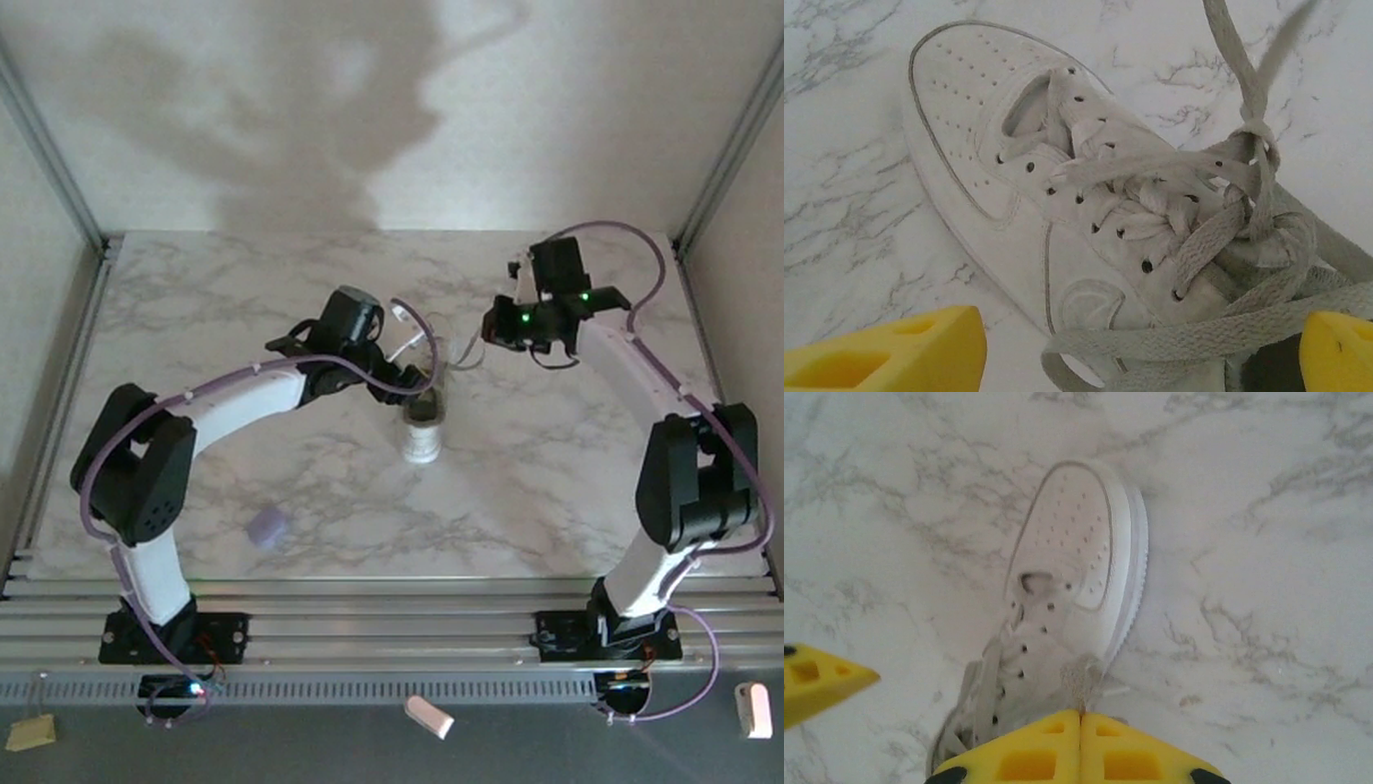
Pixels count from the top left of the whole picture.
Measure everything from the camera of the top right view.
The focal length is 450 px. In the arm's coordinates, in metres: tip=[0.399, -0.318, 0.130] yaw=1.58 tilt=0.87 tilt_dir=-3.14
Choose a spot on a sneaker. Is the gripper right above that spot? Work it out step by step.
Sneaker: pixel (993, 107)
Going straight down, the gripper lands at: (1143, 337)
Gap right in the picture ≈ -0.057 m
Gap up in the picture ≈ 0.084 m
Picture right, in the arm's axes = (cos(yaw), sin(yaw)) = (cos(1.58), sin(1.58)) = (-0.009, 1.000)
Picture up, in the arm's axes = (-sin(yaw), cos(yaw)) = (-1.000, -0.009)
Move = gap right * picture right + gap up * picture up = -0.057 * (-0.009, 1.000) + 0.084 * (-1.000, -0.009) = (-0.083, -0.058) m
Target = tip + move = (0.399, -0.318) + (-0.083, -0.058) = (0.316, -0.376) m
Length of the move = sqrt((-0.083)^2 + (-0.058)^2) = 0.101 m
Lined up (within 0.02 m)? 0.101 >= 0.02, so no
